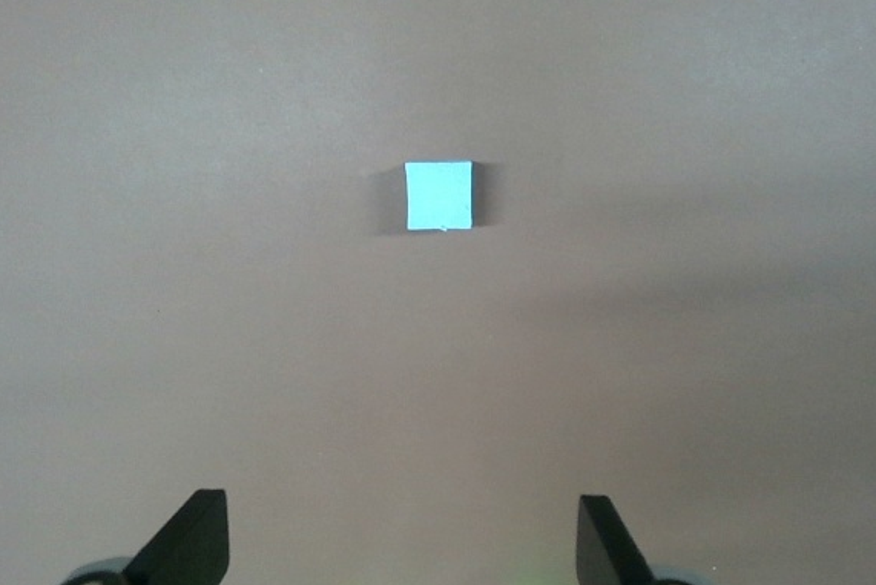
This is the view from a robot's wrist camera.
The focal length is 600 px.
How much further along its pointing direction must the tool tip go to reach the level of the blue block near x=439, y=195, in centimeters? about 38.3 centimeters
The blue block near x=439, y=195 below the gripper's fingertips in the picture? no
